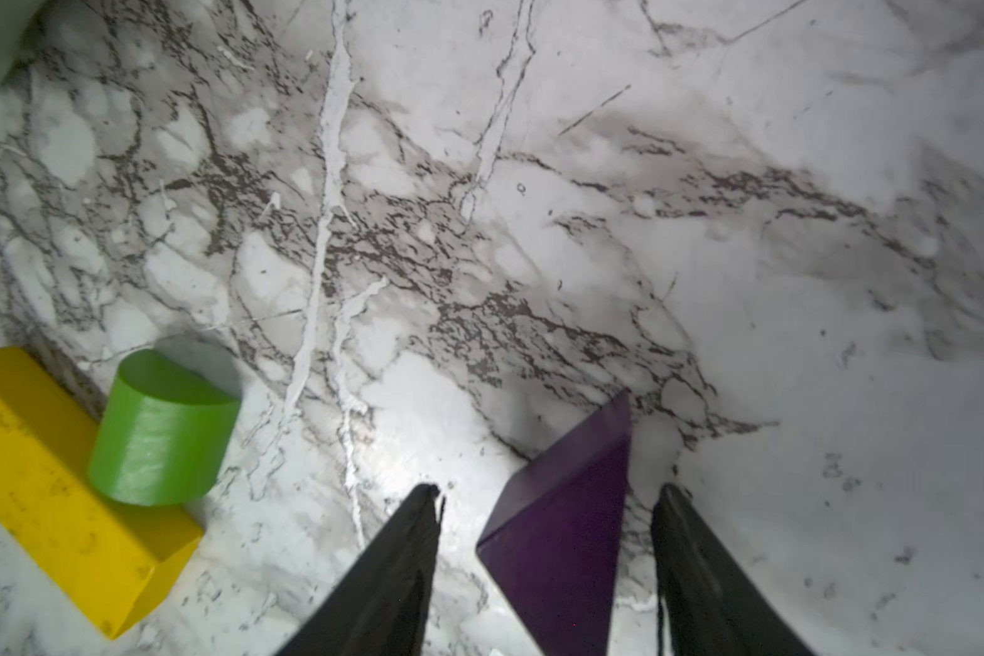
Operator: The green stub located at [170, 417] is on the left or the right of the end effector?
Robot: left
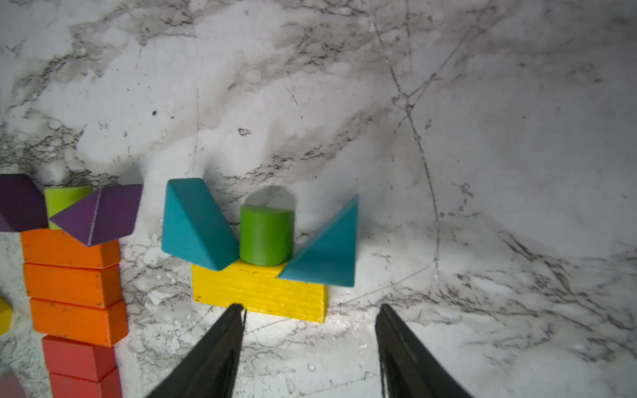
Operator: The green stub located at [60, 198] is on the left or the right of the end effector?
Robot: left
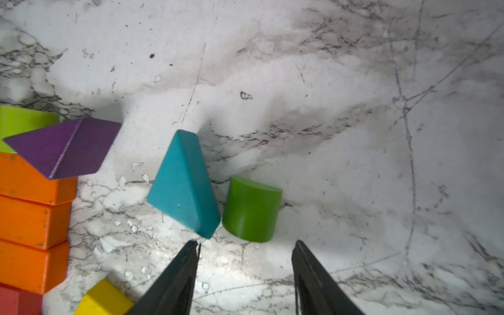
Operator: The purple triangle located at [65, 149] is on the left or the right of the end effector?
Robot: left
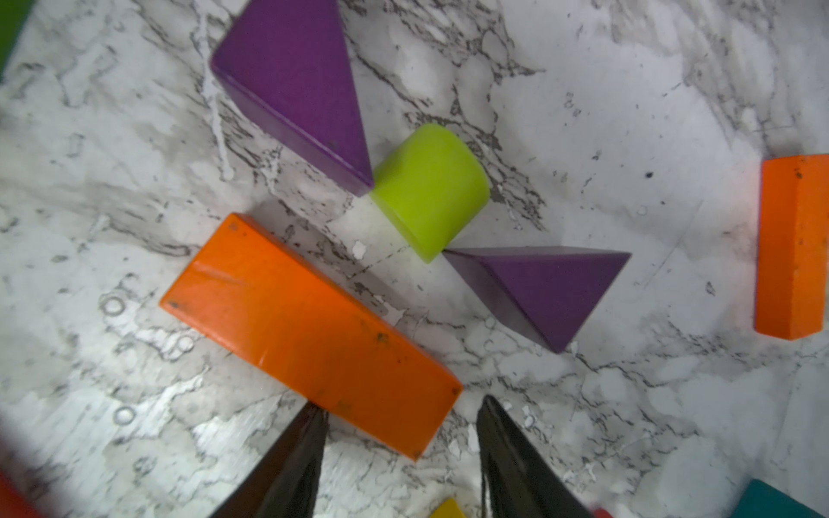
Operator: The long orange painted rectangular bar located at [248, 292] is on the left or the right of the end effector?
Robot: left
